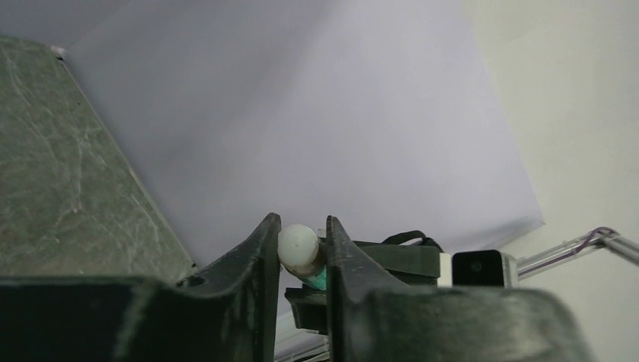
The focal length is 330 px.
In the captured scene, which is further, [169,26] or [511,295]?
[169,26]

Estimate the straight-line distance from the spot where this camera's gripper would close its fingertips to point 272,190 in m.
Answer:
0.700

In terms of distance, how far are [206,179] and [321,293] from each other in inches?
28.98

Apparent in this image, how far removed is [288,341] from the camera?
3.020ft

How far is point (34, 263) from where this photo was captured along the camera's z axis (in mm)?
507

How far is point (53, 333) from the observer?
0.100 feet

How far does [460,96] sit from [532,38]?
223 millimetres

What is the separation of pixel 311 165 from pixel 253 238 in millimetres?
714

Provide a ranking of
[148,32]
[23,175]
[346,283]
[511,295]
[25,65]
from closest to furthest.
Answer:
[511,295]
[346,283]
[23,175]
[25,65]
[148,32]

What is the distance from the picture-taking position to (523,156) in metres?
0.853

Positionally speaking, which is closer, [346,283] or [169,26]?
[346,283]

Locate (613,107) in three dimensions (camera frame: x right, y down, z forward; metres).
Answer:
(0.748, -0.192, 0.817)

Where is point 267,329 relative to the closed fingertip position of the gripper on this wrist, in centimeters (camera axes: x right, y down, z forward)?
(-1.0, 3.0, -4.5)

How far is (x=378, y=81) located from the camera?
0.777 m

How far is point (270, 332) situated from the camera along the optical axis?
11.0 cm

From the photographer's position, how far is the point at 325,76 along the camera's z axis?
2.541 ft

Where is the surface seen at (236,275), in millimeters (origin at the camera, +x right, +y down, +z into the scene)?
(-20, 23, 80)

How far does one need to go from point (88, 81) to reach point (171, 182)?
1.072ft

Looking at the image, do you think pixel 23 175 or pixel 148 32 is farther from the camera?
pixel 148 32

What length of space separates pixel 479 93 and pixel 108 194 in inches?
35.07

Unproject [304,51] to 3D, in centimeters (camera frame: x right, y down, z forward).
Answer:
(-3.4, -30.9, 76.4)

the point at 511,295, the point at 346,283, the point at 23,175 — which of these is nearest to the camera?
the point at 511,295

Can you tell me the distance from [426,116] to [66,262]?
2.619 ft

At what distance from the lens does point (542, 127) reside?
83.6 cm

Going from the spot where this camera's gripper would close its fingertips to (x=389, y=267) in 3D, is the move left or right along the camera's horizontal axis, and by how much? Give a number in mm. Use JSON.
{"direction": "right", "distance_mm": 54}

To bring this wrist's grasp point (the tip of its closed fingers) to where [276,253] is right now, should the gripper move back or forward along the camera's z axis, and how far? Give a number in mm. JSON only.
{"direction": "back", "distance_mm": 25}

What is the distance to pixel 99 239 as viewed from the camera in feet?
2.068
